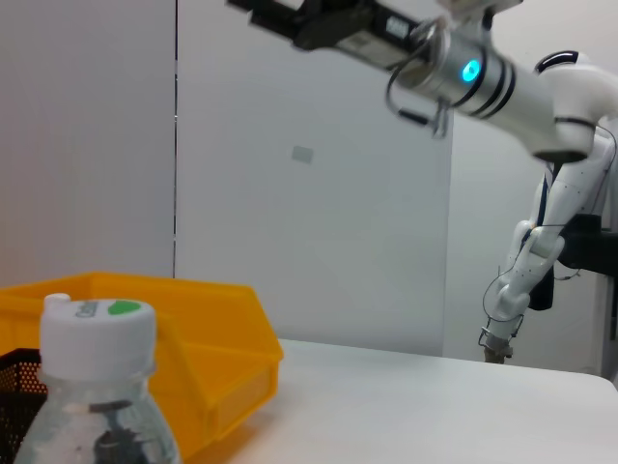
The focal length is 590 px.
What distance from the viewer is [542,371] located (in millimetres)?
721

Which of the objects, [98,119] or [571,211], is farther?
[571,211]

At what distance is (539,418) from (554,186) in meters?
1.427

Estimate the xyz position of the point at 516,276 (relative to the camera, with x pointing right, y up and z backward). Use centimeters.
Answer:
(68.9, -13.7, -191.1)

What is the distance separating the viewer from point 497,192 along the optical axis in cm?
248.6

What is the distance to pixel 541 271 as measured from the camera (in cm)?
188.1

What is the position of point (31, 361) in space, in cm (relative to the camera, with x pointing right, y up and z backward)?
(-17.0, -7.9, -37.3)

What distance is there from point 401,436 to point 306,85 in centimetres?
49.1

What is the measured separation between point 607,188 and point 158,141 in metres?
1.595

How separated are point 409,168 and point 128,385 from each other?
66.9cm

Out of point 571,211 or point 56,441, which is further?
point 571,211

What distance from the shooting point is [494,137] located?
2471 mm

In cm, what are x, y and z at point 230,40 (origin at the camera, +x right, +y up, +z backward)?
(-10.2, 27.5, -83.6)

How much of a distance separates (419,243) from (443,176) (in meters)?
0.095

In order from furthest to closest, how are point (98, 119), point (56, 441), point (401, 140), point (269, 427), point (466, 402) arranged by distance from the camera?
point (401, 140) → point (98, 119) → point (466, 402) → point (269, 427) → point (56, 441)

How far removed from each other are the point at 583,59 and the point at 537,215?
0.530 meters

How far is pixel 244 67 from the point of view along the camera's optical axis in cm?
83.5

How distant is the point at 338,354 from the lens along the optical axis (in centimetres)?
76.7

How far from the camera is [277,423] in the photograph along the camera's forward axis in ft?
1.792

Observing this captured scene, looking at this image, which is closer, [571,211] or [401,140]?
[401,140]

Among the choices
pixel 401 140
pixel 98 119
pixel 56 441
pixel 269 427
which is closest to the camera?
pixel 56 441

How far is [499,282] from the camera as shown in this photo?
1998 mm

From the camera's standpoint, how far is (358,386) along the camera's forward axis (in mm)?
653
